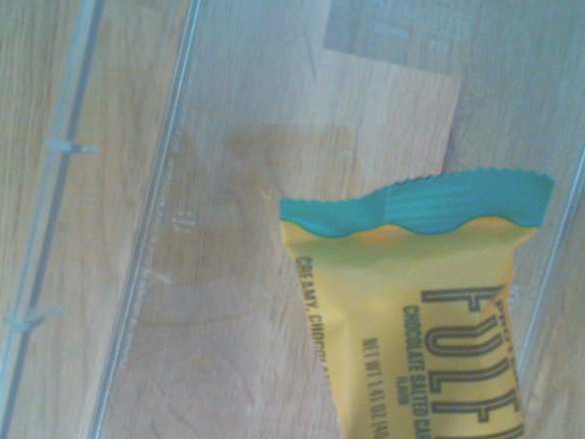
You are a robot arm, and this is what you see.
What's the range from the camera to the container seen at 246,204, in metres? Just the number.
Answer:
0.218
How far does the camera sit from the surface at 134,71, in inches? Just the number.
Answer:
8.1
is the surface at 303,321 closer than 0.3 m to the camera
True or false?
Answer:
True.
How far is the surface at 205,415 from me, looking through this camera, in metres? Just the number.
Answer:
0.230
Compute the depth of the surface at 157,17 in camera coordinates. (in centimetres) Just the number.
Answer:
20.4
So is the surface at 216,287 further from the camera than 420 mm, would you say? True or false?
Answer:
False.
